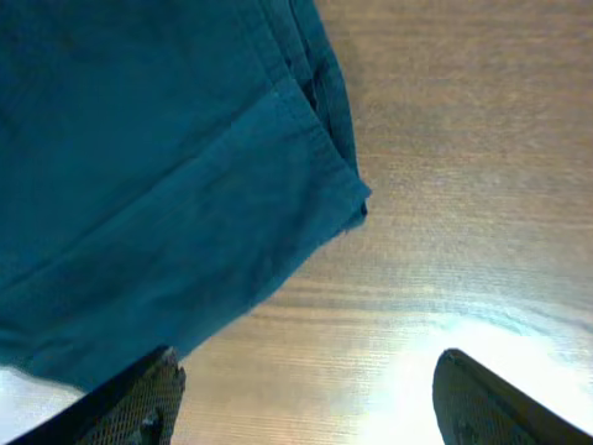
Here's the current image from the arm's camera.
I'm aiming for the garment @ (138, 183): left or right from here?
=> left
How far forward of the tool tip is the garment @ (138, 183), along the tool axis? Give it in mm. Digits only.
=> 166
